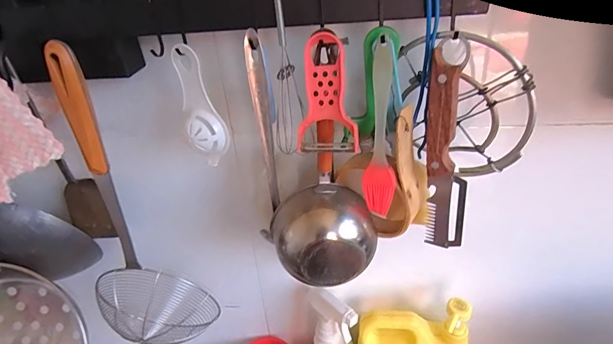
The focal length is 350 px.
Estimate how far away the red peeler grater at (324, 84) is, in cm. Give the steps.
Edges: (315, 32), (358, 152)
Actual size parallel to the image plane ~ 10.9 cm
Apparent size = sqrt((358 - 315)**2 + (152 - 32)**2) = 127 px
Distance from the camera = focal length * actual size / apparent size = 350 * 10.9 / 127 = 30.0 cm
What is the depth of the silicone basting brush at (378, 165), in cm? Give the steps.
Edges: (381, 34), (381, 217)
Actual size parallel to the image plane ~ 16.5 cm
Apparent size = 217 - 34 = 183 px
Distance from the camera = focal length * actual size / apparent size = 350 * 16.5 / 183 = 31.6 cm
